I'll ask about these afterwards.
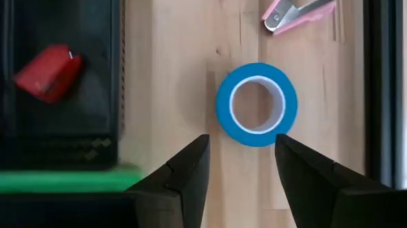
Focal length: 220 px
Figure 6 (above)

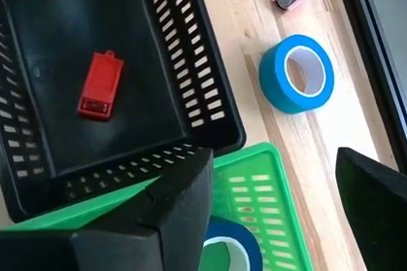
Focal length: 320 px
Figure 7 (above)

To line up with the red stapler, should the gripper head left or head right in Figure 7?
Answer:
left
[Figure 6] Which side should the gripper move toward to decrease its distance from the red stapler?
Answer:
left
